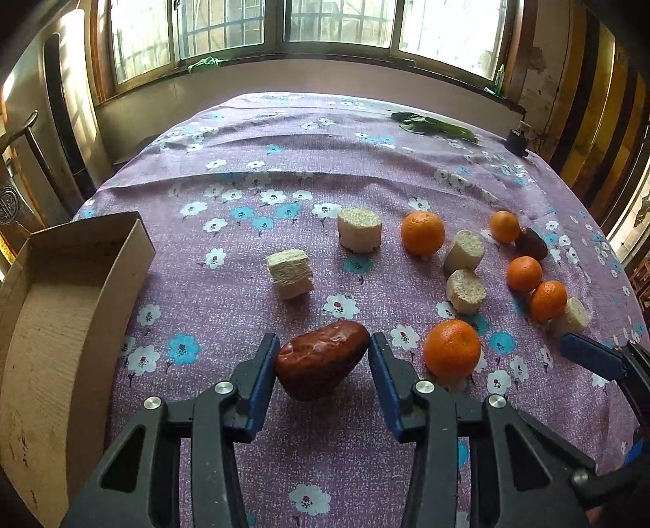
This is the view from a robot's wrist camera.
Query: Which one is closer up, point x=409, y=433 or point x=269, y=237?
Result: point x=409, y=433
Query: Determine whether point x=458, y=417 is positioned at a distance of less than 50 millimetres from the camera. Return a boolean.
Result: false
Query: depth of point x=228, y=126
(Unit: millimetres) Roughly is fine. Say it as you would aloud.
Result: three hundred forty-one millimetres
